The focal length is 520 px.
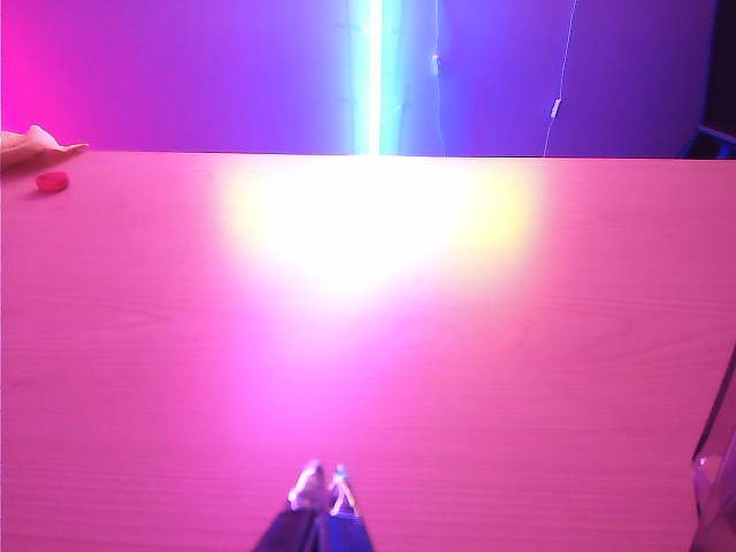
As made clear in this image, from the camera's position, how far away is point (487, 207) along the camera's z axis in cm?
56.3

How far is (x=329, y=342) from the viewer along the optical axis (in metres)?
0.360

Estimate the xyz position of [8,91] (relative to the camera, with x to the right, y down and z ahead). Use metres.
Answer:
(-1.287, -0.649, 1.818)

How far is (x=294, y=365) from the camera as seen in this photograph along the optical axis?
1.114 ft

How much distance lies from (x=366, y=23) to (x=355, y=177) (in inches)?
48.81

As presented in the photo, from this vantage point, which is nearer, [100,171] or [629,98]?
[100,171]

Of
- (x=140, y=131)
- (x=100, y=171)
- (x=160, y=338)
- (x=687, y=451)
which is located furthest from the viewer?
(x=140, y=131)

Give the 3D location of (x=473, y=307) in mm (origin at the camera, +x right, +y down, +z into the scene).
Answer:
(73, 23, 398)

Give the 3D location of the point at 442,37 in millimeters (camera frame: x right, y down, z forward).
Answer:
(207, -774, 1689)

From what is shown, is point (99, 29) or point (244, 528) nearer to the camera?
point (244, 528)

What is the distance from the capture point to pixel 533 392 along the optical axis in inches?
12.58

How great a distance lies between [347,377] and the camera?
33.0 cm

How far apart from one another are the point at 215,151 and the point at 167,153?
1272 mm

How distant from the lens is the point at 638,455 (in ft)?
0.916

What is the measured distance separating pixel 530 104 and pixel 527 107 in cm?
1.5

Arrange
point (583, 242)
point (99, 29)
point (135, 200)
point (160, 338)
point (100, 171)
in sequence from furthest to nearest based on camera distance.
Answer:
point (99, 29) > point (100, 171) > point (135, 200) > point (583, 242) > point (160, 338)

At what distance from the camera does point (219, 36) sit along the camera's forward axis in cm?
170.2

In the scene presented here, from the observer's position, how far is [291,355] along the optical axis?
34.7cm

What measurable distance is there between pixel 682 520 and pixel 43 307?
43.1cm

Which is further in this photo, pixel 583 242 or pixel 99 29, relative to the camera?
pixel 99 29

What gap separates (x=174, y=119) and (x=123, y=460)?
1803 mm

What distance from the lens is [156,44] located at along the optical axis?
5.648 feet

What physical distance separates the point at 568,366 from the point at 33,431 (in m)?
0.320
